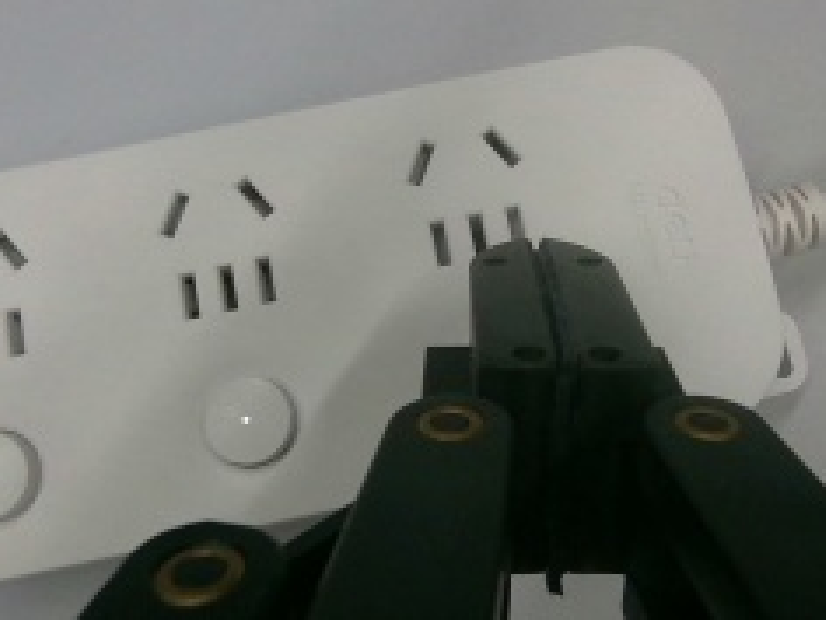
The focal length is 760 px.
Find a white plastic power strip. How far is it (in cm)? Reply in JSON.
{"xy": [82, 352], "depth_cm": 12.4}
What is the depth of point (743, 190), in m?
0.13
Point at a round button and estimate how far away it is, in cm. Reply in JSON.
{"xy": [250, 408], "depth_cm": 12.1}
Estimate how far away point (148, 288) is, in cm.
12.5
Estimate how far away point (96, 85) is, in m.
0.16
